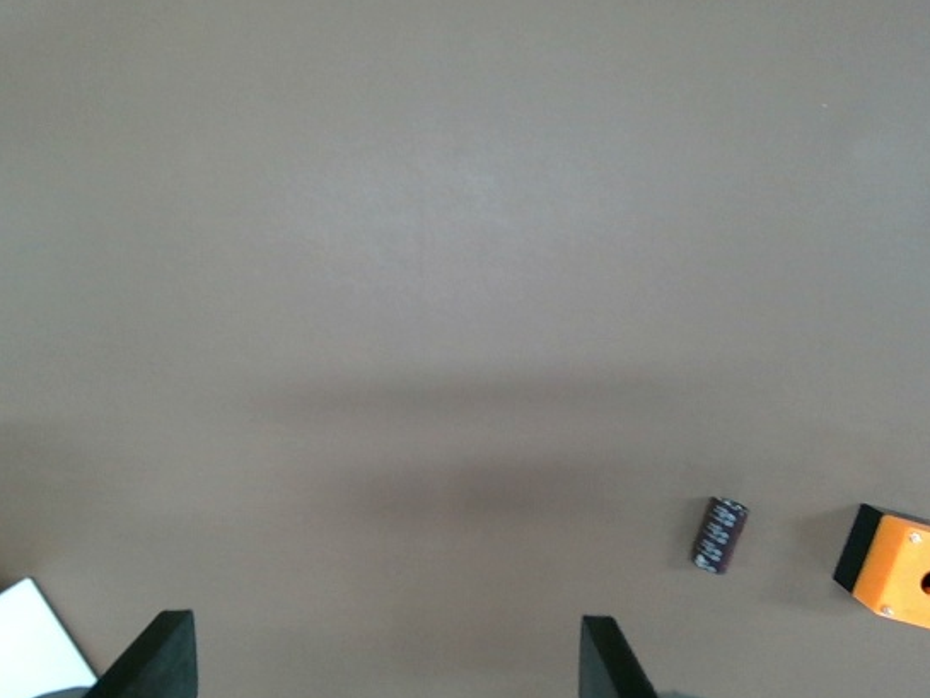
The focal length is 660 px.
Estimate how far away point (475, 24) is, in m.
0.526
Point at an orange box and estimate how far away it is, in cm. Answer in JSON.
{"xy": [912, 570], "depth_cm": 52.9}
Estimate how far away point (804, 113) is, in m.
0.530
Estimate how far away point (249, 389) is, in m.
0.584
